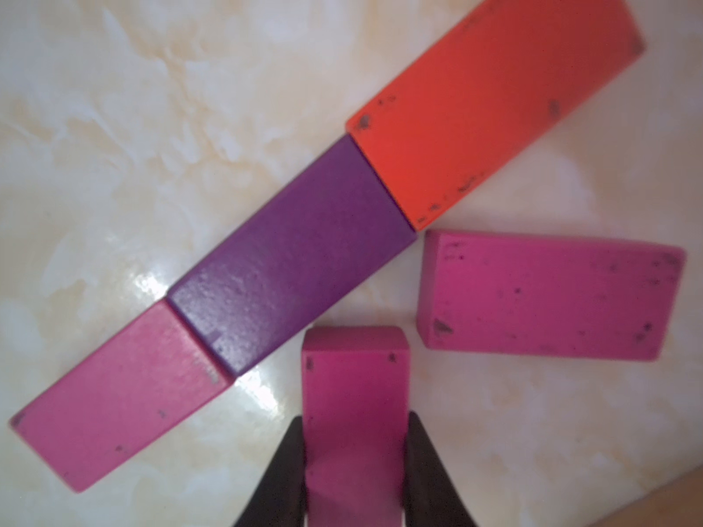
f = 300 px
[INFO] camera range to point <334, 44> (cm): 7.7
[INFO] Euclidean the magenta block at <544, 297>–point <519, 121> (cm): 4.0
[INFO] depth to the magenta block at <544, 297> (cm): 7.6
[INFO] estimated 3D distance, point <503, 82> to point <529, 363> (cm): 7.6
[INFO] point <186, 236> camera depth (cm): 8.6
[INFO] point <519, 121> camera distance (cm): 6.7
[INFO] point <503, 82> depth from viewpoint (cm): 6.5
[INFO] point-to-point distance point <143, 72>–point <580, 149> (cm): 11.9
